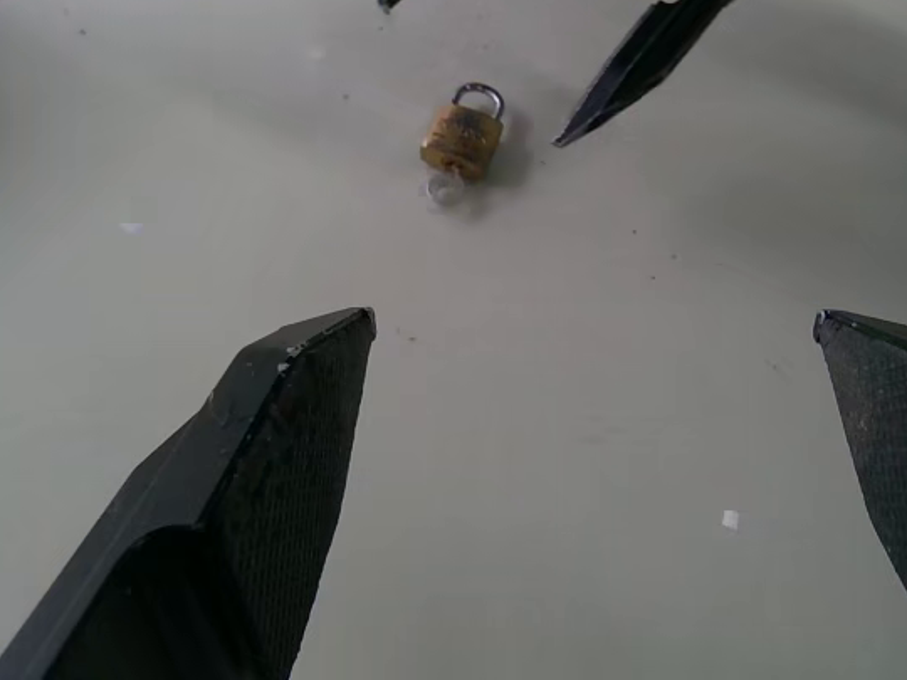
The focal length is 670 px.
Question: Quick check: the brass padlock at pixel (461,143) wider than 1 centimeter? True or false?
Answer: true

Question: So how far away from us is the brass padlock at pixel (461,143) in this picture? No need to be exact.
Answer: 22 centimeters

